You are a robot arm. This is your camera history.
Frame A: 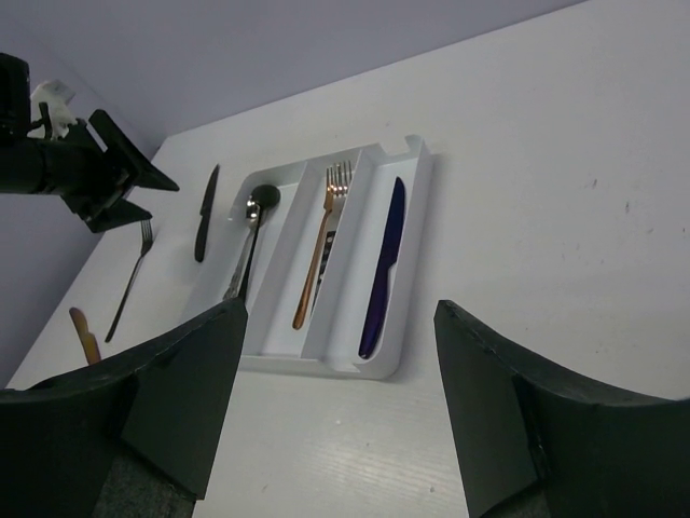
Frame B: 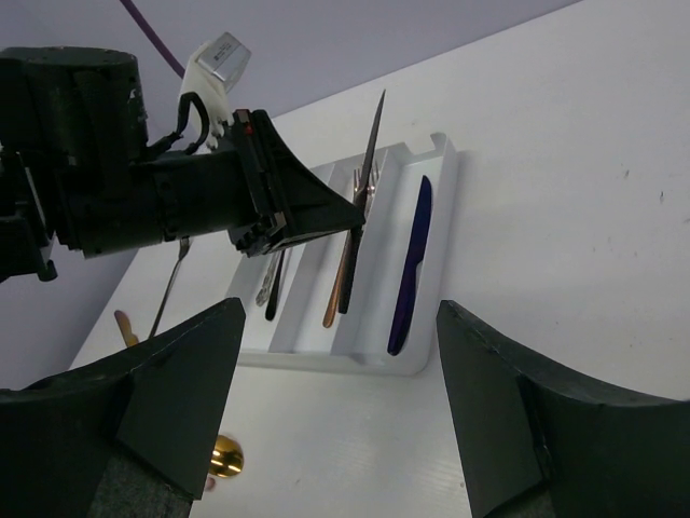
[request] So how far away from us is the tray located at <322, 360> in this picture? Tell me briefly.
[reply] The depth is 0.392 m.
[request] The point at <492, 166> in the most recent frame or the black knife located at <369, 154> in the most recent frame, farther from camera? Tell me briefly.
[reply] It's the black knife located at <369, 154> in the most recent frame.
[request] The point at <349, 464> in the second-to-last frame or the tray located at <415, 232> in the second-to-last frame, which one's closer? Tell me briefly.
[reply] That's the point at <349, 464> in the second-to-last frame.
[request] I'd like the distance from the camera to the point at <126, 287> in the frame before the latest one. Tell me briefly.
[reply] Approximately 0.642 m.
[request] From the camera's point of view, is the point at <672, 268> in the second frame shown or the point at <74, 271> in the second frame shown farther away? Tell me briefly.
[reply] The point at <74, 271> in the second frame shown, by depth.
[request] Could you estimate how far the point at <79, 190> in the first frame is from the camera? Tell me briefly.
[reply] 0.444 m, roughly.
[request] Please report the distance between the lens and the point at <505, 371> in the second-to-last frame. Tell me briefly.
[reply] That's 0.084 m.
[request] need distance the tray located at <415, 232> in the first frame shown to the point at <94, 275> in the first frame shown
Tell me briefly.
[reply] The distance is about 0.592 m.
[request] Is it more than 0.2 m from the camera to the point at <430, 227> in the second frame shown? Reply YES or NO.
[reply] YES
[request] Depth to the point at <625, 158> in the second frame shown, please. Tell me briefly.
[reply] Roughly 0.364 m from the viewpoint.
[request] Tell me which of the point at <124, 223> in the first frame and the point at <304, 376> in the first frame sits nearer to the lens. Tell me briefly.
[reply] Should be the point at <304, 376> in the first frame.
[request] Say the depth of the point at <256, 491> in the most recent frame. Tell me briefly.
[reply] Its depth is about 0.378 m.
